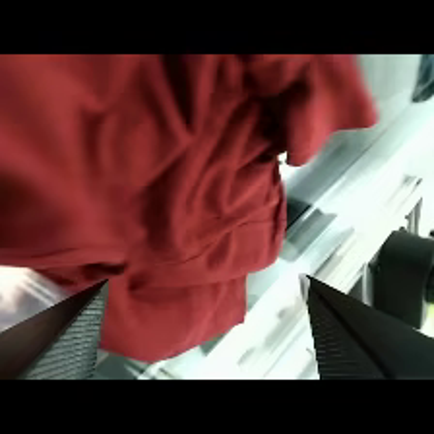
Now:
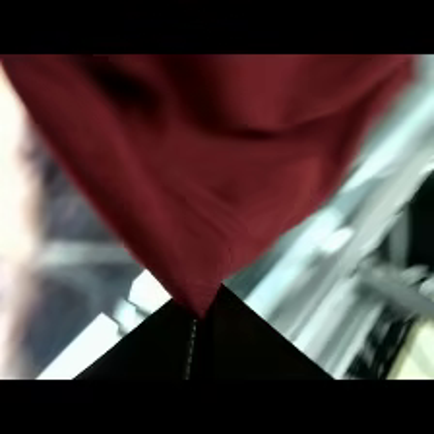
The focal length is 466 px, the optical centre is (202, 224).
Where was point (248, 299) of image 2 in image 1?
[211, 355]
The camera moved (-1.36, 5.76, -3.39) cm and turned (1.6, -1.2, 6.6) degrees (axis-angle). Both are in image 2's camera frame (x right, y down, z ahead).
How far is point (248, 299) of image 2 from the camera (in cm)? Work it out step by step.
Same point in image 1: (211, 355)
Lens distortion: small
Without the rotation = (211, 355) rotated by (-1.6, 1.2, -6.6) degrees = (237, 367)
Disparity in y = 367 - 299 = 68 px
Pixels from centre = 367 - 224 = 143 px
Depth = (focal length * move down - pixels from centre * move ahead) / disparity = (466 * 5.76 - 143 * (-3.39)) / 68 = (2684.16 - (-484.77)) / 68 = 3168.93 / 68 = 46.6 cm
